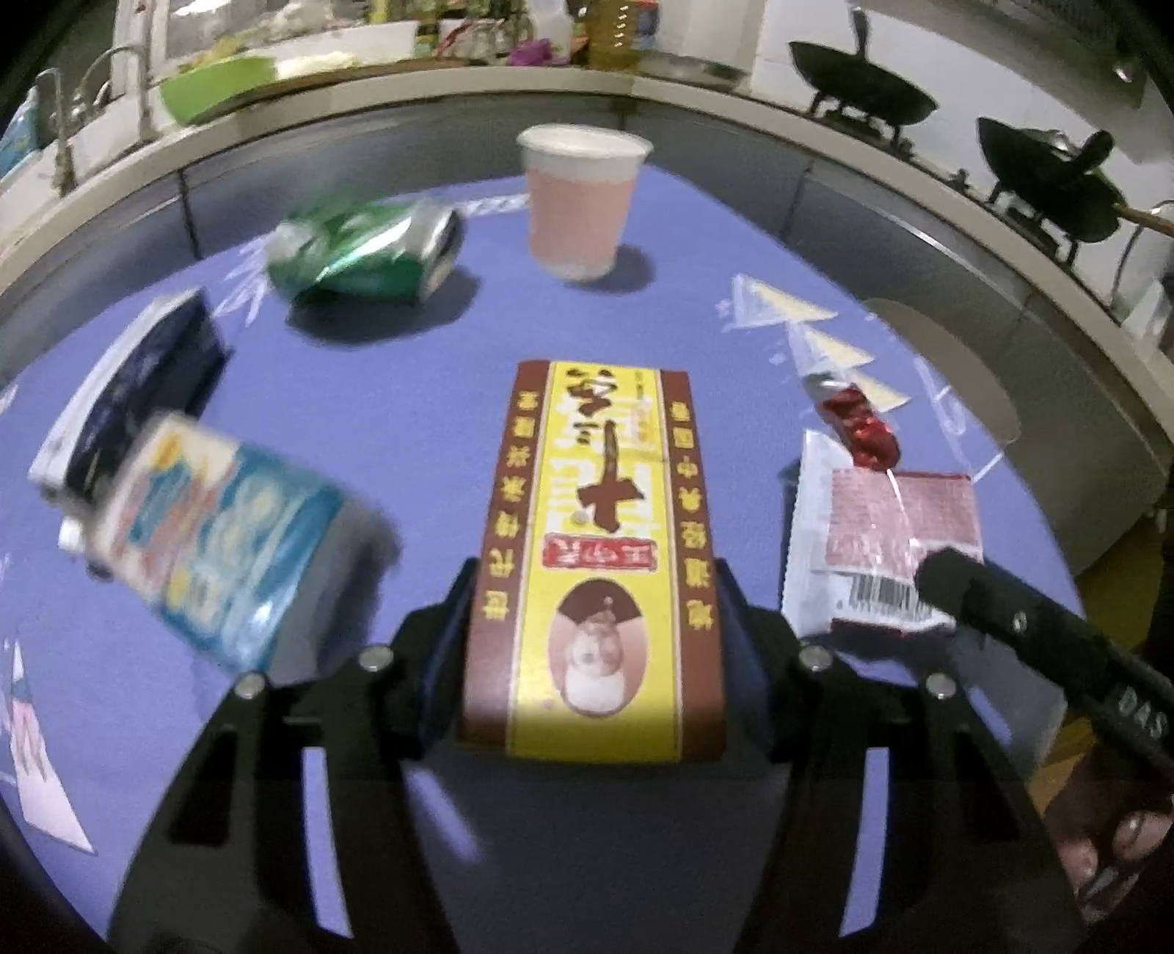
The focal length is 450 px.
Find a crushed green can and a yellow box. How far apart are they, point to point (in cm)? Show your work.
Crushed green can: at (367, 250), depth ≈ 16.7 cm
Yellow box: at (599, 551), depth ≈ 10.8 cm
Offset across the image ≈ 15.4 cm
Depth offset = 16.7 - 10.8 = 5.9 cm
Distance = √(offset across the image² + depth offset²) = √(15.4² + 5.9²) = 16.5 cm
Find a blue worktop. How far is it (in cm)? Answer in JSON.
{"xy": [412, 412], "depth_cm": 17.1}
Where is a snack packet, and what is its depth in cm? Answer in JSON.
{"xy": [866, 544], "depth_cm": 12.4}
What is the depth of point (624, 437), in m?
0.130
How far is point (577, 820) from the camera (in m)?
0.094
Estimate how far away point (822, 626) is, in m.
0.122
